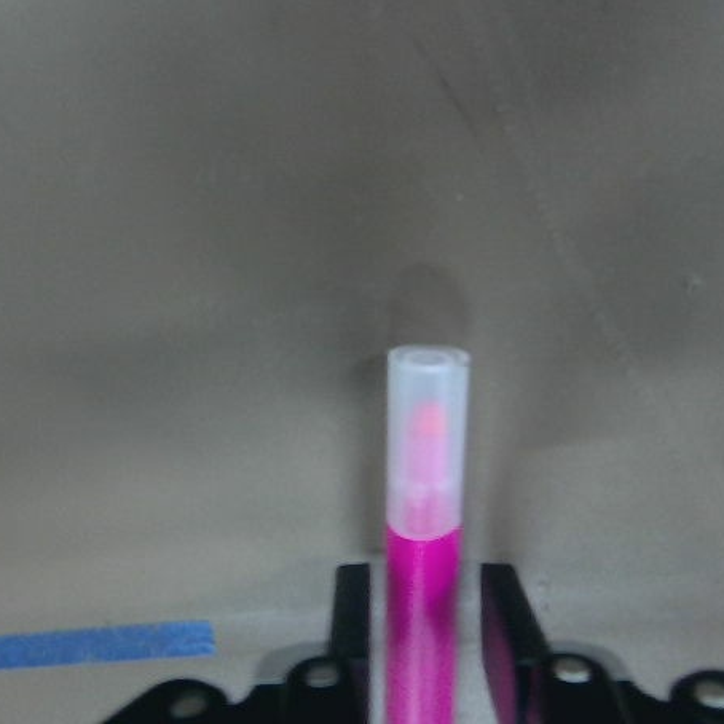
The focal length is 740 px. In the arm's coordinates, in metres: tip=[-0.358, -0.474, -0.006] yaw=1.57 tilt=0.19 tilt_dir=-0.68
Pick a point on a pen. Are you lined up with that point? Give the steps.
Pen: at (428, 377)
Going straight down, the gripper lands at: (423, 609)
Error right in the image ≈ 0.001 m
Error up in the image ≈ 0.053 m
Image right, in the arm's axes = (cos(yaw), sin(yaw)) = (cos(1.57), sin(1.57)) = (0.001, 1.000)
Image up, in the arm's axes = (-sin(yaw), cos(yaw)) = (-1.000, 0.001)
Move = error right · image right + error up · image up = 0.001 · (0.001, 1.000) + 0.053 · (-1.000, 0.001) = (-0.053, 0.001) m
New position = tip + move = (-0.358, -0.474) + (-0.053, 0.001) = (-0.411, -0.473) m
Distance to move = √((-0.053)² + 0.001²) = 0.053 m
Lined up (within 0.02 m)? 0.053 ≥ 0.02, so no
